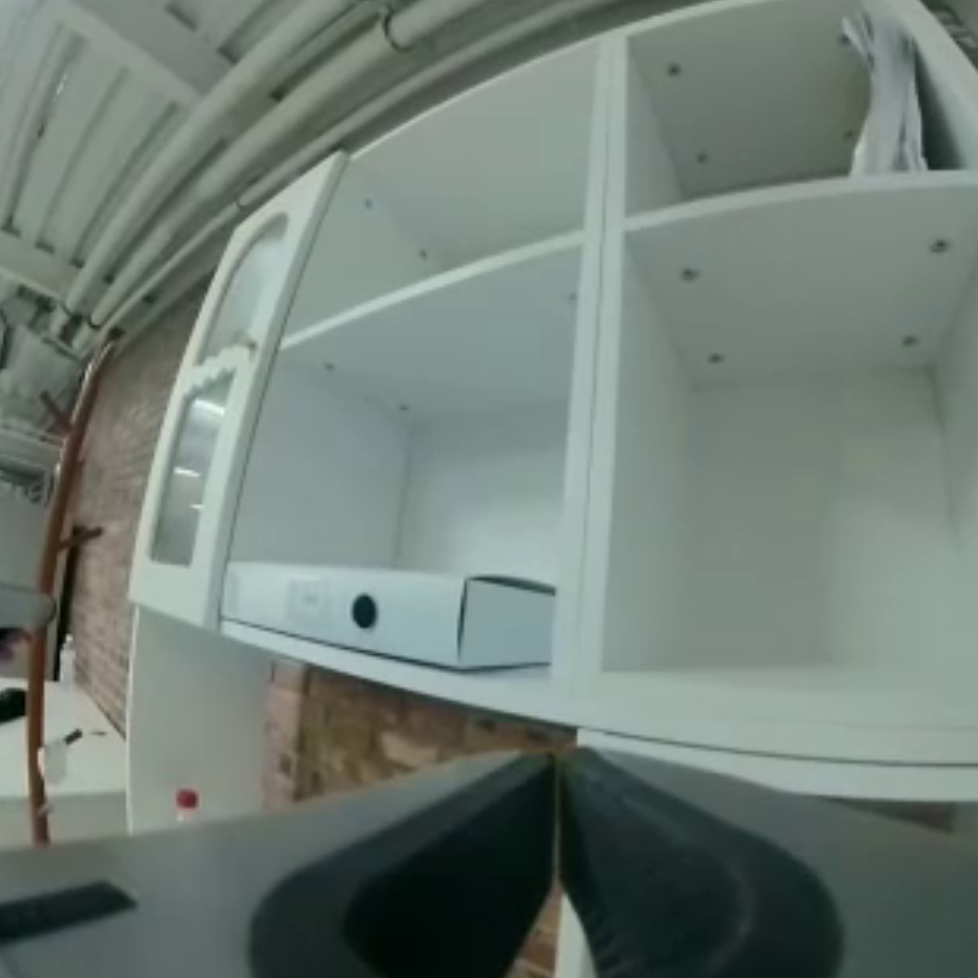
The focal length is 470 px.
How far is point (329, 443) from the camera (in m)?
0.560
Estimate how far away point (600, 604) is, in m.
0.253
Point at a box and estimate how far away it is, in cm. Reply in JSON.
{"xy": [392, 610], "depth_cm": 31.4}
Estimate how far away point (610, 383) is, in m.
0.281
